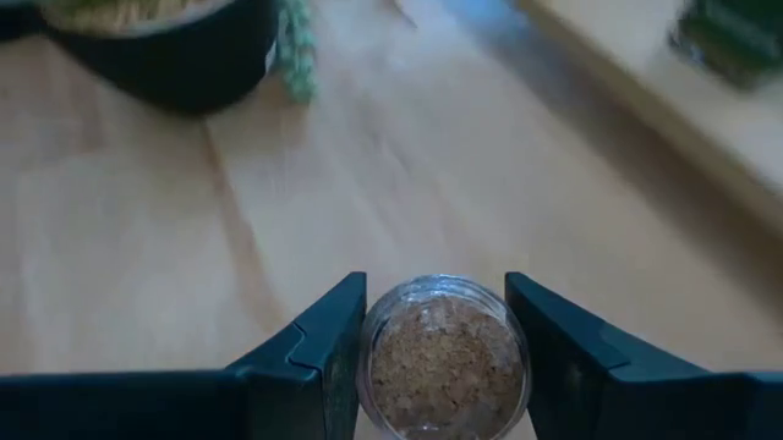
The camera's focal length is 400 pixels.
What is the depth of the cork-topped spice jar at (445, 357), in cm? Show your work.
True size ≈ 3.3 cm
Edge pixels: (360, 357), (527, 357)
Size in the image = 527 − 360 = 167 px
Depth = focal length × true size ÷ size in the image = 400 × 3.3 ÷ 167 = 7.9 cm
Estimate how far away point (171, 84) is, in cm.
17.1
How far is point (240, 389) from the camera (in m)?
0.035
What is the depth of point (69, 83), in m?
0.214
